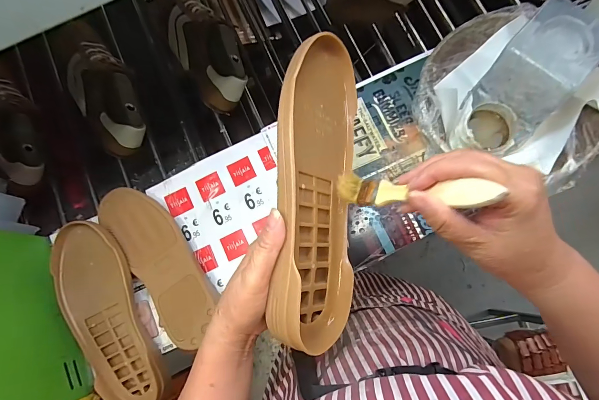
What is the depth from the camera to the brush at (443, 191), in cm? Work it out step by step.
Edge pixels: (336, 187), (506, 195)
Real size parallel to the image plane ≈ 13.3 cm
Size in the image = √((506 - 336)² + (195 - 187)²) = 170 px
Focal length ≈ 320 px
Distance = focal length × real size / size in the image = 320 × 13.3 / 170 = 25.0 cm
